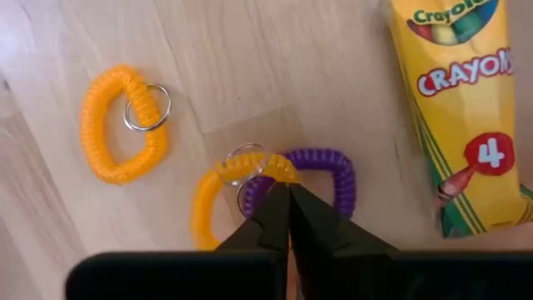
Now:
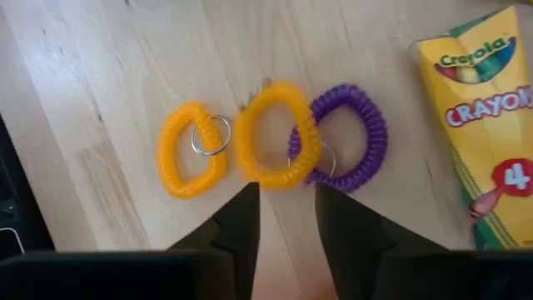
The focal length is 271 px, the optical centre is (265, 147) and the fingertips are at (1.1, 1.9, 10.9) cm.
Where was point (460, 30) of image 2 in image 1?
out of view
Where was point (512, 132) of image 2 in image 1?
[489, 101]
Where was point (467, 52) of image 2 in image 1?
[444, 8]
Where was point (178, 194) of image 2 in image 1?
[111, 178]
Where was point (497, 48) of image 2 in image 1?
[478, 3]
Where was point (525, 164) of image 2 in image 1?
[500, 139]
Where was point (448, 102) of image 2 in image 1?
[421, 66]
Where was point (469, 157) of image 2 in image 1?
[440, 132]
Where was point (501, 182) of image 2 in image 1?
[474, 160]
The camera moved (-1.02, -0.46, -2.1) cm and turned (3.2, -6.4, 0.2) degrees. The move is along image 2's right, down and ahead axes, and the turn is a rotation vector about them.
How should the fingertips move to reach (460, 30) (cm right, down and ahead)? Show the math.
Match in image 1: out of view, so can't triangulate
Depth by eye ≈ 11.0 cm
Right of the camera = (x − centre x) × depth ÷ focal length = (460 − 265) × 11.0 ÷ 271 = 7.9 cm
Down from the camera = (y − centre y) × depth ÷ focal length = (30 − 147) × 11.0 ÷ 271 = -4.7 cm
Offset = (right, down, depth) − fingertips = (7.9, -4.7, 11.0) − (1.1, 1.9, 10.9) = (6.8, -6.6, 0.1) cm
If I closed now, would that point be between the fingertips? no
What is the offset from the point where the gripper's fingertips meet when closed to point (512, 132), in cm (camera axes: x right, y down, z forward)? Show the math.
Match in image 1: (489, 101)
Lens distortion: small
Without the rotation = (489, 101) rotated by (-3.2, 6.4, -0.2) degrees = (543, 111)
Shift in x = 543 − 512 = 31 px
Pixels from centre = 543 − 265 = 278 px
Depth = (focal length × move right − pixels from centre × move ahead) ÷ shift = (271 × (-1.02) − 278 × (-2.1)) ÷ 31 = (-276.42 − (-583.8)) ÷ 31 = 307.38 ÷ 31 = 9.9 cm
Right of the camera = (x − centre x) × depth ÷ focal length = (512 − 265) × 9.9 ÷ 271 = 9.0 cm
Down from the camera = (y − centre y) × depth ÷ focal length = (132 − 147) × 9.9 ÷ 271 = -0.5 cm
Offset = (right, down, depth) − fingertips = (9.0, -0.5, 9.9) − (1.1, 1.9, 10.9) = (7.9, -2.4, -1.0) cm
If I closed now, would that point be between the fingertips? no
